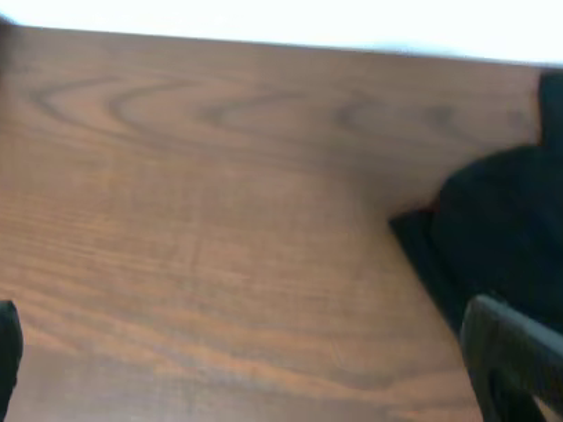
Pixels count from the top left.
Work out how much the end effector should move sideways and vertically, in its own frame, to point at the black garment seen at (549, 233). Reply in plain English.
It's 25.9 centimeters right and 12.9 centimeters down in the gripper's frame.

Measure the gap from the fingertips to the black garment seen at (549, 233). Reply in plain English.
About 37.9 centimeters straight-line.

